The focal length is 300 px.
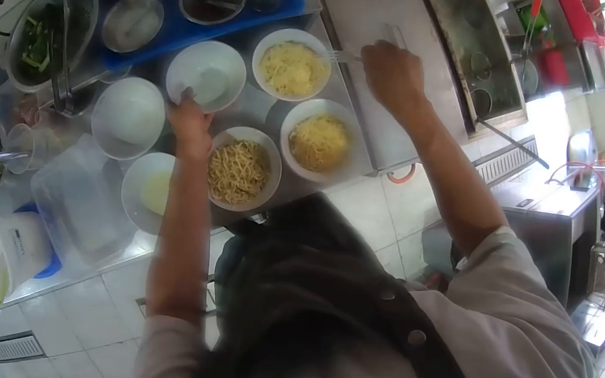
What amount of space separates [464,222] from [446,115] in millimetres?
466

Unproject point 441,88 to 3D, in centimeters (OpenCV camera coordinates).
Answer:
(37.2, -27.1, 71.6)

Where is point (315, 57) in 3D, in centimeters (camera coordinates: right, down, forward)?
(2.3, -26.6, 56.5)

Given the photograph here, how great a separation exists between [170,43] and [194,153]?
0.210 meters

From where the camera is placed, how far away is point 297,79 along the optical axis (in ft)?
1.825

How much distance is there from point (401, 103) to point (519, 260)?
25.8 cm

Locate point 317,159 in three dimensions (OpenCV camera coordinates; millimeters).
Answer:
(28, -57, 577)

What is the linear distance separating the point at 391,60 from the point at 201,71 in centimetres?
36.7

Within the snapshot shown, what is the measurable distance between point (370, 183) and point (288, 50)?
1198 millimetres

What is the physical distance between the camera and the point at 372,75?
0.396 meters

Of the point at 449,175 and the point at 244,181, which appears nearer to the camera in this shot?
the point at 449,175

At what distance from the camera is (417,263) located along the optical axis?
1.727m

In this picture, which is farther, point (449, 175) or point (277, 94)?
point (277, 94)

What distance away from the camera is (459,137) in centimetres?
73.2

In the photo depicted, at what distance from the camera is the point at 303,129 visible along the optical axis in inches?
22.64

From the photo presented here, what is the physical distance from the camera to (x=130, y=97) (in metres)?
0.481

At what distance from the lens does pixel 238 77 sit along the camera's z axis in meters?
0.558

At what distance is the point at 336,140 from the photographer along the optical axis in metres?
0.590

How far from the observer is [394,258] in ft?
5.625

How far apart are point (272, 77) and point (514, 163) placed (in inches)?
90.97
